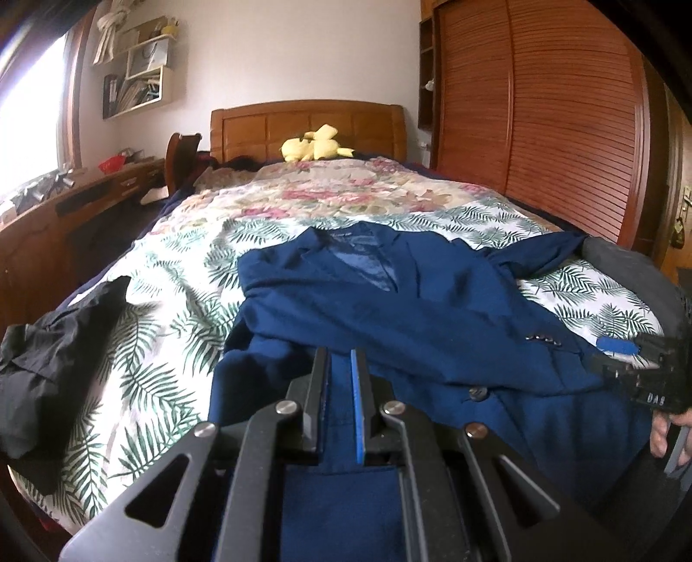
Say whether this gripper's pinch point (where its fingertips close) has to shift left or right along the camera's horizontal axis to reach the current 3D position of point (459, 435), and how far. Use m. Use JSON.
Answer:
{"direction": "right", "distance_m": 0.036}

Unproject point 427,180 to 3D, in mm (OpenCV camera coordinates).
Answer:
(410, -523, 1177)

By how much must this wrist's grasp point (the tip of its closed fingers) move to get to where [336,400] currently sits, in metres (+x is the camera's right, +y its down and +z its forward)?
(-0.006, 0.066, 0.092)

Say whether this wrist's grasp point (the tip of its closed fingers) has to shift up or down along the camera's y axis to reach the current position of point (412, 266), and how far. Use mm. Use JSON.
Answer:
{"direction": "up", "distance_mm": 72}

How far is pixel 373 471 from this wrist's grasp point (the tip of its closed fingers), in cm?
11.0

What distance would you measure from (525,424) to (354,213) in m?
0.726

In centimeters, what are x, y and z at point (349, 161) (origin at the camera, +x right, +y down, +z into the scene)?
(3.7, -81.1, 157.3)

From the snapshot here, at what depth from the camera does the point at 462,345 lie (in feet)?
0.910

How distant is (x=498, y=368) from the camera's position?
23.5 cm

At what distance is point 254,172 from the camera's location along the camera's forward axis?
1462mm

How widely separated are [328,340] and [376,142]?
194.2 centimetres

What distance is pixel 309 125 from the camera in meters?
1.662

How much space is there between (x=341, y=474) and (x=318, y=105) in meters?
2.094

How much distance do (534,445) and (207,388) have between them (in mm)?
313

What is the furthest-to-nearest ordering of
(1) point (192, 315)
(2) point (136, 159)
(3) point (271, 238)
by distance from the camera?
(2) point (136, 159) → (3) point (271, 238) → (1) point (192, 315)

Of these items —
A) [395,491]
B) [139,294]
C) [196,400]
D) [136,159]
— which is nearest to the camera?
[395,491]

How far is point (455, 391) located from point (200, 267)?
1.549ft

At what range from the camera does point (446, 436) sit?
2.66 inches

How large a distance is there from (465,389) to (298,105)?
2.038m

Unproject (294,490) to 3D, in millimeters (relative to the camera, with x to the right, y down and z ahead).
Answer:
(-35, 143, 145)

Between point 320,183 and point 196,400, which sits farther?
point 320,183

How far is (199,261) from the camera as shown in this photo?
0.480 m

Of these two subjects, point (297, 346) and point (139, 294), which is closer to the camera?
point (297, 346)

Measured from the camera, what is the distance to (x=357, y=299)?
37.6cm

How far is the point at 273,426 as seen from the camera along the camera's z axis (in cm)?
6.8

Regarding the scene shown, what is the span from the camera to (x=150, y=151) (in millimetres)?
1502

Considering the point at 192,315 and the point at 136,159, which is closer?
the point at 192,315
